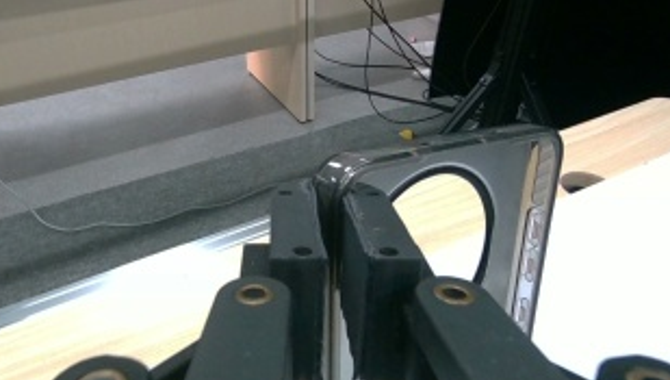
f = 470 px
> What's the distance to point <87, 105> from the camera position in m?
1.94 meters.
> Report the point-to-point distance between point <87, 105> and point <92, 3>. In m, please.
0.83 meters.
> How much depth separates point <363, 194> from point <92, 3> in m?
1.13 meters.
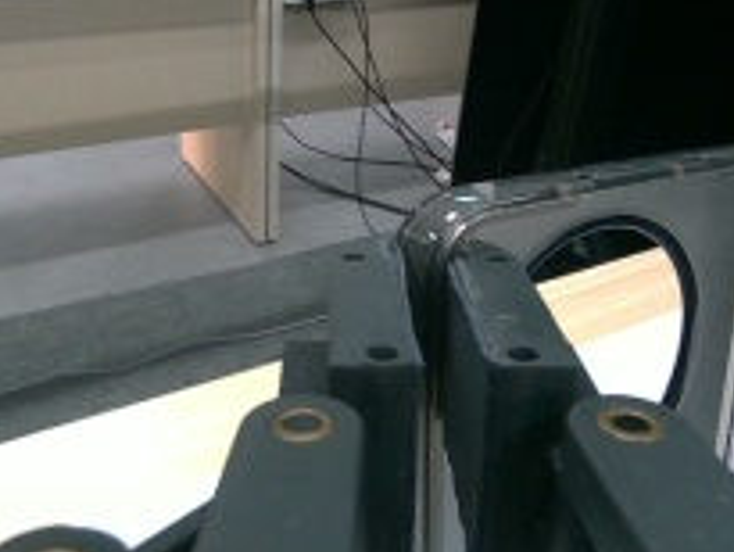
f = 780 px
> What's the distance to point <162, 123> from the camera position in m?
1.66 meters.
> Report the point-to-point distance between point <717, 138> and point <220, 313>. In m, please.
1.04 meters.
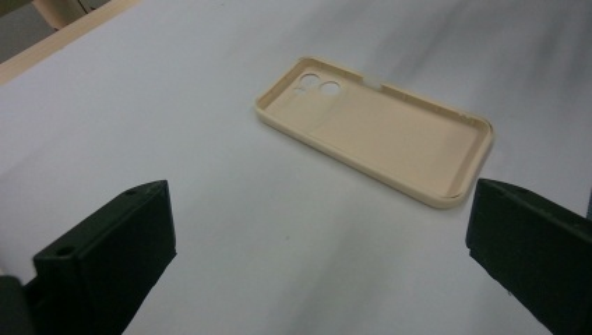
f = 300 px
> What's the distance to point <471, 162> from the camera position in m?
0.21 meters.
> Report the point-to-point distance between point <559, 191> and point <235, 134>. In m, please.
0.23 meters.
